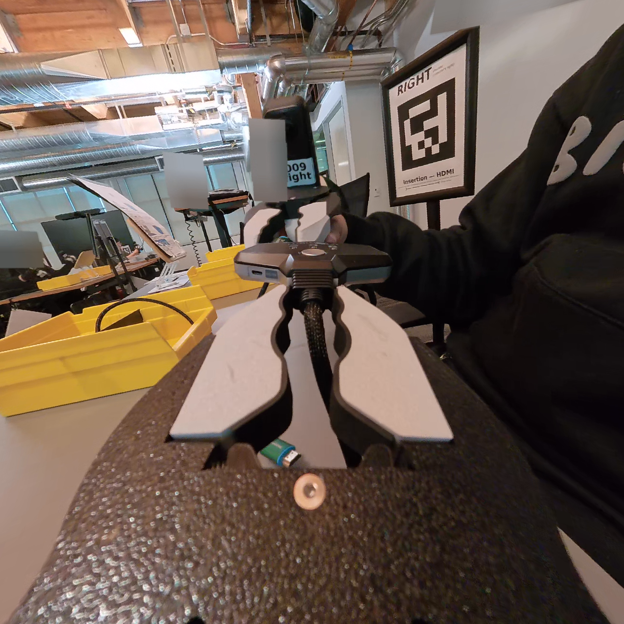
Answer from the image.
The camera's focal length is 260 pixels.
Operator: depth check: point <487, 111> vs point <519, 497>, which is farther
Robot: Point <487, 111>.
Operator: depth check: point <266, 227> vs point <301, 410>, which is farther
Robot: Point <301, 410>.
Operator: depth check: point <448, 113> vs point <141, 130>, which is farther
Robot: Point <141, 130>.
